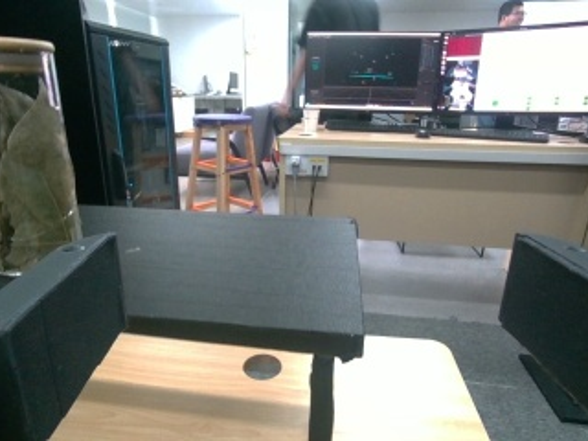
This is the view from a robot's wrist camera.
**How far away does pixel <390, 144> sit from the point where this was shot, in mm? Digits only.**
1503

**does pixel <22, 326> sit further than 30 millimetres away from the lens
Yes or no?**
yes

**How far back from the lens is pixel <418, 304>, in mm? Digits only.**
1810

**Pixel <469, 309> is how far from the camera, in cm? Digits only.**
176.8

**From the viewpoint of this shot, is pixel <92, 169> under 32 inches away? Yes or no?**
no

